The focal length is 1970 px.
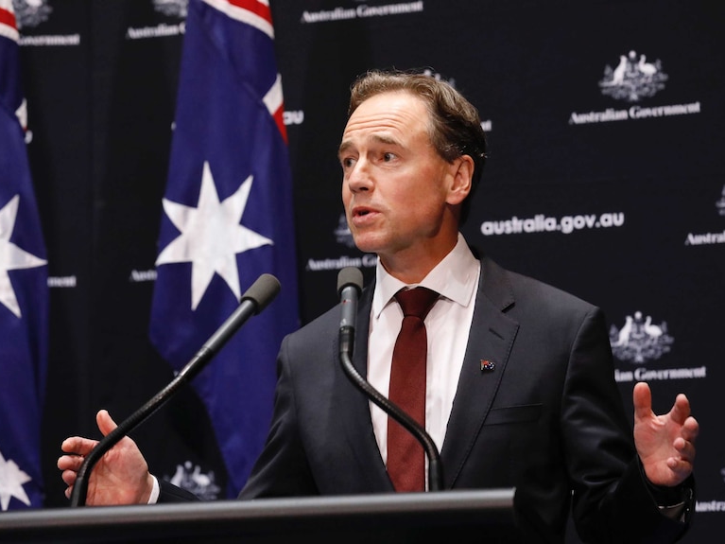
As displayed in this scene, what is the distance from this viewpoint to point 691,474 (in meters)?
3.91

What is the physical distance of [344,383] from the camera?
15.6 feet

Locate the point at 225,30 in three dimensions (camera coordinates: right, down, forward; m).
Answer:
(-0.53, -0.94, 7.68)

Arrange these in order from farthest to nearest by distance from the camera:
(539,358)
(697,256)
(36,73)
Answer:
(36,73) → (697,256) → (539,358)

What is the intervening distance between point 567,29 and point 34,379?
98.7 inches

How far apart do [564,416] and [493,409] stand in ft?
0.55

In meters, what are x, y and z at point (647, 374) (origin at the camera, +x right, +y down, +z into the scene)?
(1.07, 0.38, 7.41)

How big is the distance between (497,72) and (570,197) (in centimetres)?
64

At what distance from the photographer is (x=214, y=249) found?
754cm

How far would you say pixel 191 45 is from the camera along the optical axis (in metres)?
7.75

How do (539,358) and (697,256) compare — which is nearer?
(539,358)

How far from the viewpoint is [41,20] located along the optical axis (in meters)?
8.96

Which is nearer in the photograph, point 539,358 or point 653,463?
point 653,463

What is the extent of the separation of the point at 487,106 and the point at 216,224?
1.24 metres

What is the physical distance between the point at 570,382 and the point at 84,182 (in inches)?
181

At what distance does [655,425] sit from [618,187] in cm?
384

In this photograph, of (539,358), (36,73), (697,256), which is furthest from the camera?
(36,73)

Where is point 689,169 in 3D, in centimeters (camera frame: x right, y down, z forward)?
(123, -39, 744)

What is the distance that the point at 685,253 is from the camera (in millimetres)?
7401

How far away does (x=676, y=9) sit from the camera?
7.60 metres

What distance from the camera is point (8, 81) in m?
7.82

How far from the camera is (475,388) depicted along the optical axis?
4.48 meters
